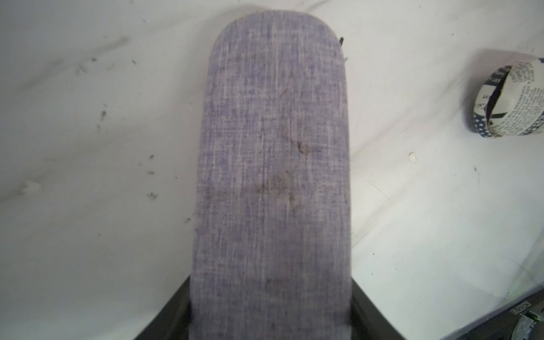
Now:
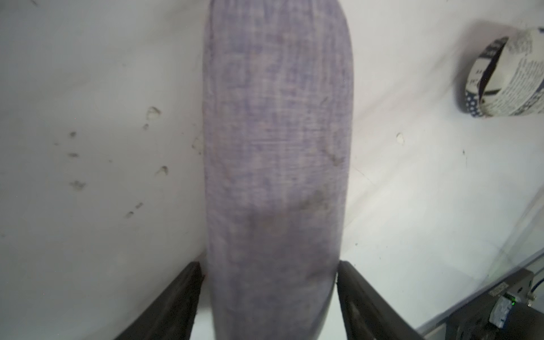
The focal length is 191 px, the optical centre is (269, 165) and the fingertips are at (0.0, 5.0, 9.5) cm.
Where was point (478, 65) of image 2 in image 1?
[484, 90]
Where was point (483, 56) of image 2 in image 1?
[488, 83]
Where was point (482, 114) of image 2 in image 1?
[491, 134]
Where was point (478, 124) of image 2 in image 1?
[488, 143]
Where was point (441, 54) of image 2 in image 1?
[449, 81]
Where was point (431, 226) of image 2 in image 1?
[446, 240]
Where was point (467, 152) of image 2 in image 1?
[479, 169]
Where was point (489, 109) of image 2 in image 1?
[497, 130]
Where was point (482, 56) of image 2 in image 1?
[487, 82]
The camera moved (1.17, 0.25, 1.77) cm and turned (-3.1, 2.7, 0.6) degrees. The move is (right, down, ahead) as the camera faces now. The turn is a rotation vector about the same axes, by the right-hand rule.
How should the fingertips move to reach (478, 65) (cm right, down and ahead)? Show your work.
In image 1: (484, 90)
Lens distortion: small
Without the rotation = (484, 90) rotated by (3.1, -2.7, -0.6) degrees = (468, 80)
Parallax in y = 80 − 65 = 15 px
Pixels from centre = 80 − 165 = -85 px
Depth = (focal length × move down − pixels from centre × move ahead) ÷ parallax = (191 × 0.25 − (-85) × 1.77) ÷ 15 = (47.75 − (-150.45)) ÷ 15 = 198.2 ÷ 15 = 13.2 cm
Right of the camera ≈ 14.5 cm
Down from the camera ≈ -6.5 cm
Offset = (right, down, depth) − fingertips = (14.5, -6.5, 13.2) − (0.0, 5.0, 9.5) = (14.5, -11.5, 3.7) cm
Would the fingertips close on that exact spot? no
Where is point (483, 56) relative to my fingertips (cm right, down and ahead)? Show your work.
In image 1: (488, 83)
Lens distortion: small, but non-square pixels can throw off triangulation
Depth by eye ≈ 13.7 cm
Right of the camera ≈ 15.4 cm
Down from the camera ≈ -7.4 cm
Offset = (right, down, depth) − fingertips = (15.4, -7.4, 13.7) − (0.0, 5.0, 9.5) = (15.4, -12.4, 4.2) cm
Would the fingertips close on that exact spot? no
